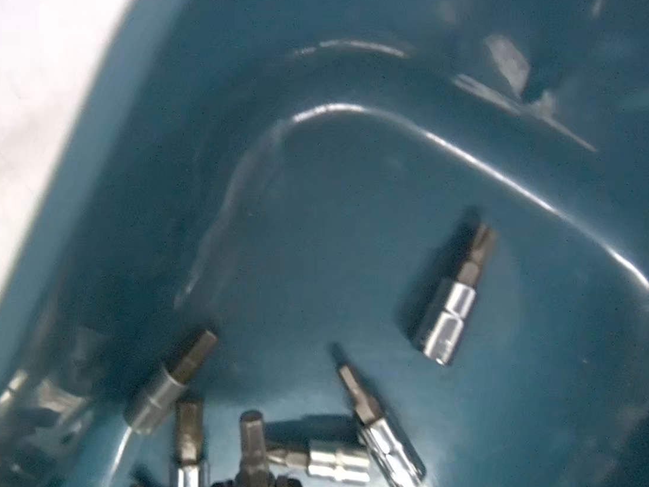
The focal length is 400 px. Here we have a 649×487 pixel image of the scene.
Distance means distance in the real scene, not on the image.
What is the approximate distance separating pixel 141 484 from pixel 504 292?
0.118 metres

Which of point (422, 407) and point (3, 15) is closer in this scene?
point (3, 15)

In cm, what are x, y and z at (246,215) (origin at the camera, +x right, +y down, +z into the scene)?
(-2.2, -0.7, 10.7)

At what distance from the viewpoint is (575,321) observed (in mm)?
130

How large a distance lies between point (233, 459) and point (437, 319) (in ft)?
0.230

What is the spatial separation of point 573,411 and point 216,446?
0.107m

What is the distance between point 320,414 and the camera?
0.387ft

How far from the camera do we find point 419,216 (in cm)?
11.8

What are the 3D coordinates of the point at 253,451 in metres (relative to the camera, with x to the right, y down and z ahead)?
(-0.017, 0.047, 0.091)

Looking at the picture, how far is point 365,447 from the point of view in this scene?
120 mm

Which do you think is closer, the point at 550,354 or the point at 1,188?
the point at 1,188

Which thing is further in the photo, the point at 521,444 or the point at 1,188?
the point at 521,444

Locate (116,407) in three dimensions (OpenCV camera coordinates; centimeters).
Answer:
(-6.0, 4.5, 10.3)

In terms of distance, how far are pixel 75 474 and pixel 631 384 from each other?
165mm

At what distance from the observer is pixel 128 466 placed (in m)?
0.106

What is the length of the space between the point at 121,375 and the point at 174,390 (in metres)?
0.016

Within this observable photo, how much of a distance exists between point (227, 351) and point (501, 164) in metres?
0.087

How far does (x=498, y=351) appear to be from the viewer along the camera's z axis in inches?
5.01

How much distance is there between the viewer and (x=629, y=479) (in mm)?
130

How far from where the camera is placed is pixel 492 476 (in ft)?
0.431

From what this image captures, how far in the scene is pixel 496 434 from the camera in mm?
130
